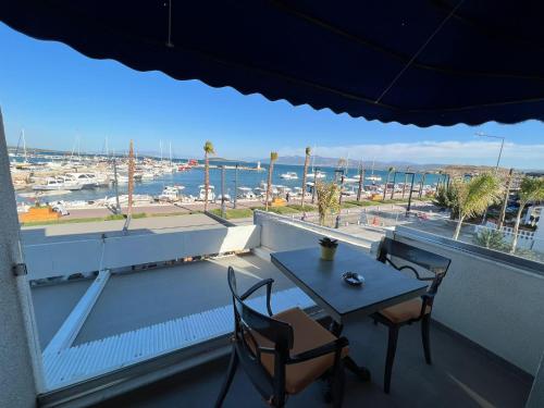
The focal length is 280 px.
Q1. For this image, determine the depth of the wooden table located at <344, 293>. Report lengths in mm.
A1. 1782 mm

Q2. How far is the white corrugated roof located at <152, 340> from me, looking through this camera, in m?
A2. 2.206 m

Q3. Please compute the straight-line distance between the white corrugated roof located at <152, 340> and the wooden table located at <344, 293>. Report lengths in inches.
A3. 60.6 in

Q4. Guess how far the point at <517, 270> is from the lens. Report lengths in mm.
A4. 2218 mm

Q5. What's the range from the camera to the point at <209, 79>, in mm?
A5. 1803 mm

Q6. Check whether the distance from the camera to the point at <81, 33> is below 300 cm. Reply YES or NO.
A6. YES

